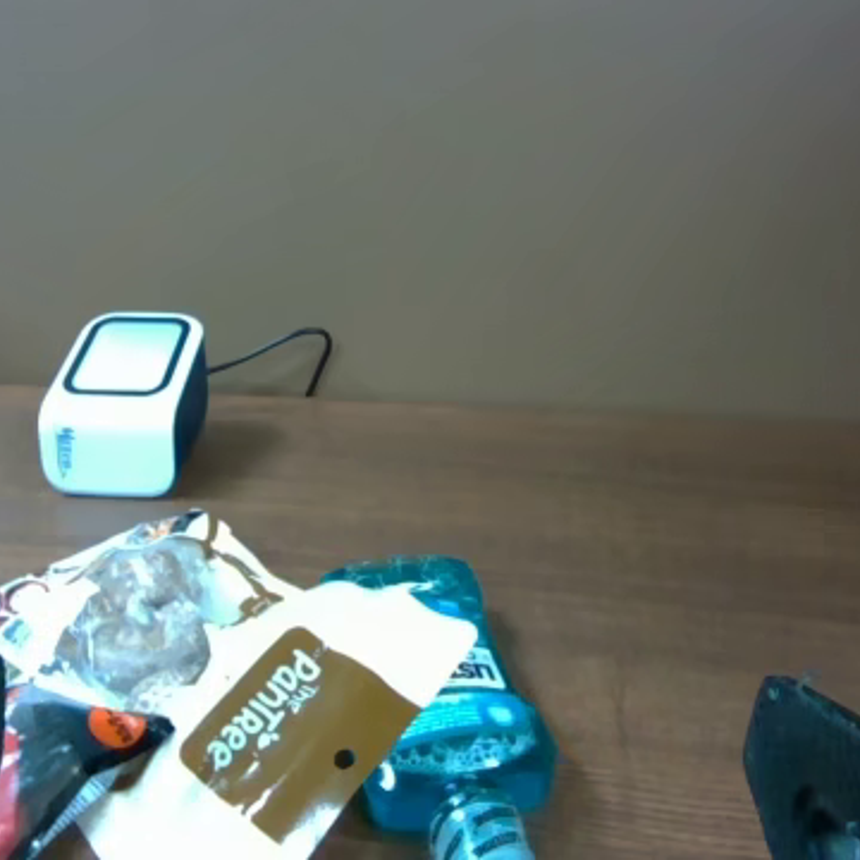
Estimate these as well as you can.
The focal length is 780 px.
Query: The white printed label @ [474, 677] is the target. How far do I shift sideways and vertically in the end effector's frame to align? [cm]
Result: 3.8 cm to the right; 14.4 cm down.
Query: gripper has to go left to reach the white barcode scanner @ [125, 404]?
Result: Yes.
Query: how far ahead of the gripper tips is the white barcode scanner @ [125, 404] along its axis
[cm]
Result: 37.3 cm.
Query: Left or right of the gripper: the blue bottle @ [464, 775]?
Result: Right.
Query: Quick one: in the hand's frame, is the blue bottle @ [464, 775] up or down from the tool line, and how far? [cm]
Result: 15.1 cm down.
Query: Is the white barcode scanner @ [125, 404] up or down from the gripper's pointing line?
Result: Down.
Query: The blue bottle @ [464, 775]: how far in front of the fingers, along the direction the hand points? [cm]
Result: 12.3 cm.
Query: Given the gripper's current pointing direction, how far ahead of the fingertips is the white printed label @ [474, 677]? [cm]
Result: 16.4 cm.
